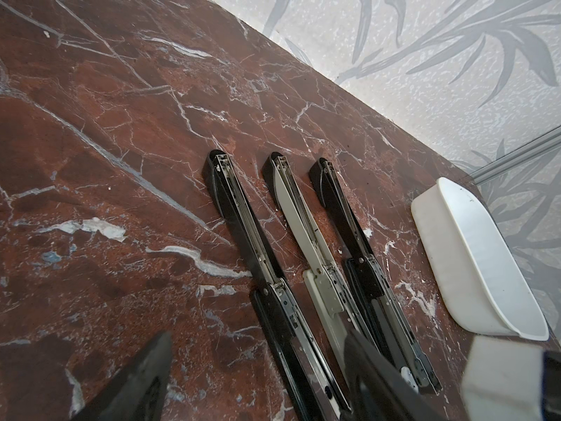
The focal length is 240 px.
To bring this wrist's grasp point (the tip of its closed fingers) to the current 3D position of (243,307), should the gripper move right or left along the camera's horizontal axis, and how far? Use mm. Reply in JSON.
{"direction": "left", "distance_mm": 24}

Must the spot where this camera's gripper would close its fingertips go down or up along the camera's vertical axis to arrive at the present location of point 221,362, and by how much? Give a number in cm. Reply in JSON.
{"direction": "down", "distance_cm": 6.3}

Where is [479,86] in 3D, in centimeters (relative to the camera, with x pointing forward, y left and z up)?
(63.8, -48.7, 28.8)

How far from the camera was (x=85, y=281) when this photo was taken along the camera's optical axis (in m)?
0.16

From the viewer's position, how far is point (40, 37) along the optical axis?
216mm

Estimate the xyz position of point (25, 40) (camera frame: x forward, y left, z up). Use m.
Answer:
(0.206, 0.251, 0.156)

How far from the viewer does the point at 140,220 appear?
196 mm

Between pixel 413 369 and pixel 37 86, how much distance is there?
45.1 cm

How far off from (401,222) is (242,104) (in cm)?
33.4

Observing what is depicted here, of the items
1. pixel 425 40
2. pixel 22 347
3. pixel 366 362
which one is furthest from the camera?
pixel 425 40

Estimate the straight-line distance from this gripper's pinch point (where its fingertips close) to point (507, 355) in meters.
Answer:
0.10

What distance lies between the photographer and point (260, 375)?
0.20 meters

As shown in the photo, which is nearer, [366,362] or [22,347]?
[366,362]

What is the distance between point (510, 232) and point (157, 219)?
3.157ft

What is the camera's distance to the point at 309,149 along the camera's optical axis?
391 millimetres

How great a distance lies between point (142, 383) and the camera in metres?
0.07

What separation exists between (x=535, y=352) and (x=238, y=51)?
46.9 centimetres

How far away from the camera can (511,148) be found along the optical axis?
0.79 m

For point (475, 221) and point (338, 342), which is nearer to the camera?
point (338, 342)

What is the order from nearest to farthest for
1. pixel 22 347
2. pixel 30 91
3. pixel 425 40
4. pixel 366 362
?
pixel 366 362 → pixel 22 347 → pixel 30 91 → pixel 425 40

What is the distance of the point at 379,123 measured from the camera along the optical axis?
0.61 metres

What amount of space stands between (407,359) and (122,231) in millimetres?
307

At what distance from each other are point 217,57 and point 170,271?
327 millimetres

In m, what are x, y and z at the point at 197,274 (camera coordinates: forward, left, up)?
(0.204, 0.075, -0.053)

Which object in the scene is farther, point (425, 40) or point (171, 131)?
point (425, 40)

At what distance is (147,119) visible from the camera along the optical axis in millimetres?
245

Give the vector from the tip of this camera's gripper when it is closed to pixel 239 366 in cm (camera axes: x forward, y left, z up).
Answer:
(9.9, 2.4, -6.9)
